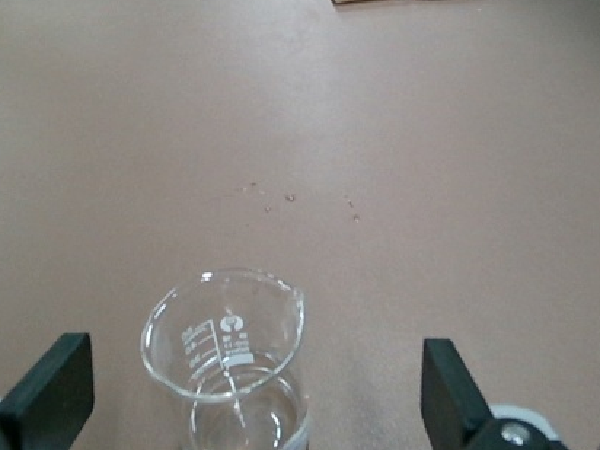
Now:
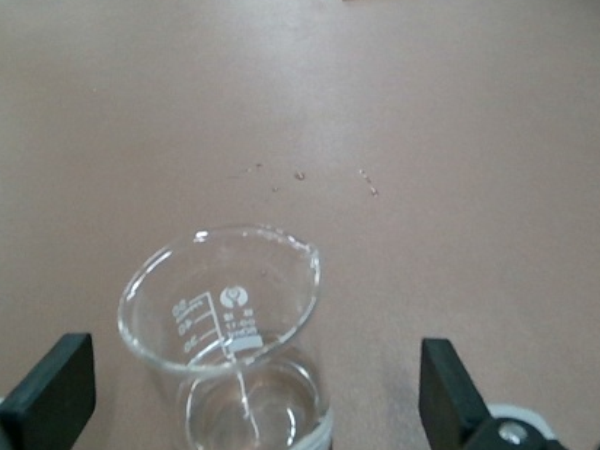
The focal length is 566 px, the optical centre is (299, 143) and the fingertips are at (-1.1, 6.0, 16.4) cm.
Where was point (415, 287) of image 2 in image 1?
[387, 309]
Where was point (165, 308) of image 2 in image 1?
[175, 334]
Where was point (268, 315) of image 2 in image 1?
[259, 339]
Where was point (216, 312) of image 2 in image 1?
[216, 335]
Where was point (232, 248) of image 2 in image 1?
[231, 286]
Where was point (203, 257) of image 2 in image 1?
[207, 292]
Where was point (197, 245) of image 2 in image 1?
[203, 283]
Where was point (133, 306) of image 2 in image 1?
[152, 342]
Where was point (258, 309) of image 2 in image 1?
[251, 333]
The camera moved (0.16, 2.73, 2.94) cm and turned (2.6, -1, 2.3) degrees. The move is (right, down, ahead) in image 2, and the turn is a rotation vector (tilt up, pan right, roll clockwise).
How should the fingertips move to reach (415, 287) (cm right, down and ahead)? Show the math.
Match in image 1: (387, 309)
Lens distortion: small
Corrected for the turn = (387, 309) rotated by (-2.6, 1, -2.3) degrees = (406, 334)
Parallax in y = 334 - 287 = 47 px
Pixels from centre = 334 - 143 = 191 px
Depth = (focal length · move down - pixels from centre · move ahead) / parallax = (566 · 2.73 - 191 · 2.94) / 47 = (1545.18 - 561.54) / 47 = 983.64 / 47 = 20.9 cm
Right of the camera = (x - centre x) · depth / focal length = (415 - 299) · 20.9 / 566 = 4.3 cm
Down from the camera = (y - centre y) · depth / focal length = (287 - 143) · 20.9 / 566 = 5.3 cm
Offset = (right, down, depth) - fingertips = (4.3, 5.3, 20.9) - (-1.1, 6.0, 16.4) = (5.4, -0.7, 4.5) cm
If I closed now, would that point be between the fingertips? no
